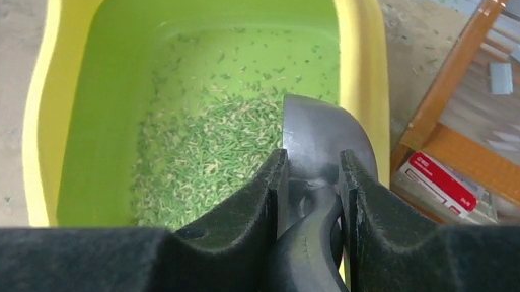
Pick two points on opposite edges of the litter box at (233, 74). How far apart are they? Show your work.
Real span ≈ 26.9 cm
Opposite edges: (28, 93), (386, 60)
Span in pixels = √((386 - 28)² + (93 - 60)²) = 360 px
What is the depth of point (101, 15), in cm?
36.4
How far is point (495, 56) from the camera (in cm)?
24.6
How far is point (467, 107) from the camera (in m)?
0.243
